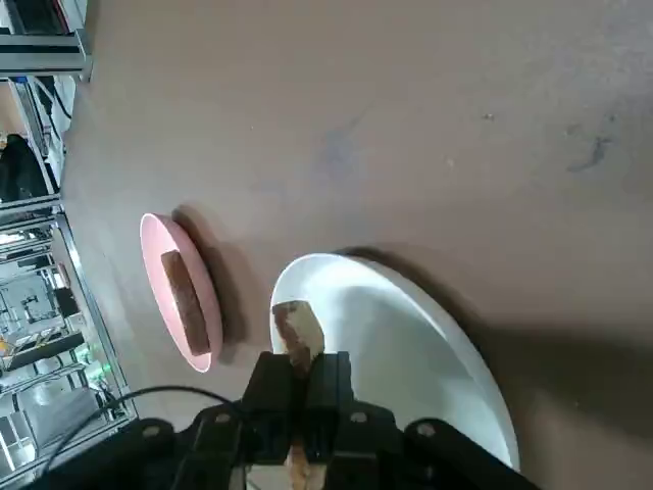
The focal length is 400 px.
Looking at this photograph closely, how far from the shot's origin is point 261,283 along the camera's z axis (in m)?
0.334

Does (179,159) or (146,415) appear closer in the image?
(179,159)

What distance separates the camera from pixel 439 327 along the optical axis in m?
0.164

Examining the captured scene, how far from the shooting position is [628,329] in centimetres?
12.7

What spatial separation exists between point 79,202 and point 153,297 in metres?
0.644

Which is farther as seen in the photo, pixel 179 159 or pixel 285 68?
pixel 179 159

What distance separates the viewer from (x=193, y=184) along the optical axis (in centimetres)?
39.1

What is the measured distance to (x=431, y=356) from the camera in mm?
192

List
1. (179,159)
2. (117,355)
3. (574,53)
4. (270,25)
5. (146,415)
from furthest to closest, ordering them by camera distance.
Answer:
(117,355)
(146,415)
(179,159)
(270,25)
(574,53)

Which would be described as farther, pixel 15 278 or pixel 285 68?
pixel 15 278

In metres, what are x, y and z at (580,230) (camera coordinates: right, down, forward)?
(0.083, -0.006, 0.130)

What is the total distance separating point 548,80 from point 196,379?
2.081 ft

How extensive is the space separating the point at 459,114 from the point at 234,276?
0.907ft

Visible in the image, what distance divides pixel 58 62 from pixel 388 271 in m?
0.619

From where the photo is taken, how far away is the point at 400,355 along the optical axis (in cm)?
21.2

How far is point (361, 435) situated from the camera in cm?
9.8

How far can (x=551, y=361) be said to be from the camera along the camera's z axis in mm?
151

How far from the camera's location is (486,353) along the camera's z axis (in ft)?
0.570

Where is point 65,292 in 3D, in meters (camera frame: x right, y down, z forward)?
(-2.363, 0.387, 3.503)

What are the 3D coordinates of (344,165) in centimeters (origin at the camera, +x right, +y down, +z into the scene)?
(0.8, -4.4, 21.1)

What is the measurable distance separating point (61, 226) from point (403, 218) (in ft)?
7.957

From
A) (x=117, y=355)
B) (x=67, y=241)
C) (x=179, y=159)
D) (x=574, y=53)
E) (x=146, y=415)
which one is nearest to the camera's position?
(x=574, y=53)

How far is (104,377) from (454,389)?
128.82 inches
